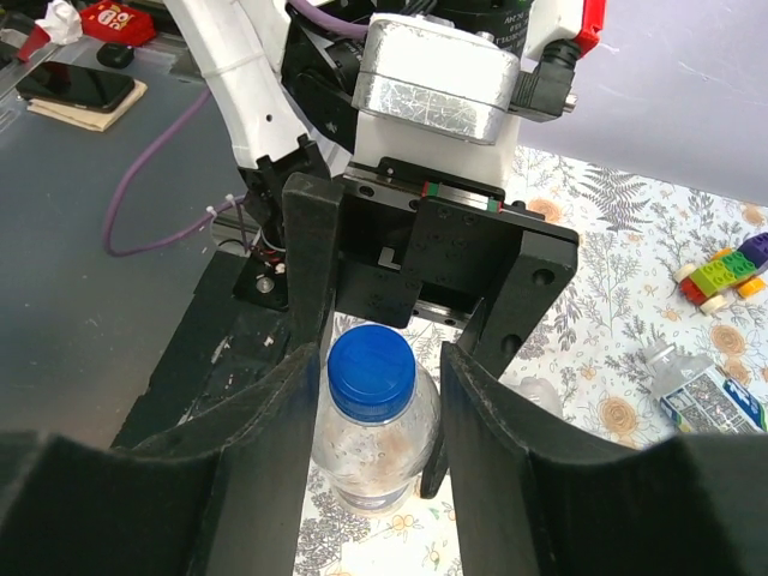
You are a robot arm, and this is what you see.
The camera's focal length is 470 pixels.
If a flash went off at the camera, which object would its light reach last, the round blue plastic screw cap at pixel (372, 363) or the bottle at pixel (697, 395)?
the bottle

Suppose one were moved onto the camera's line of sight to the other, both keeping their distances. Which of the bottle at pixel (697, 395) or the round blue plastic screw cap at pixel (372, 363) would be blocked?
the bottle

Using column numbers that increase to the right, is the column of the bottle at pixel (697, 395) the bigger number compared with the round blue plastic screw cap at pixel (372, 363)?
yes

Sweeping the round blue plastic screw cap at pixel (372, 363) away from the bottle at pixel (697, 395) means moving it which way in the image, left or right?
left

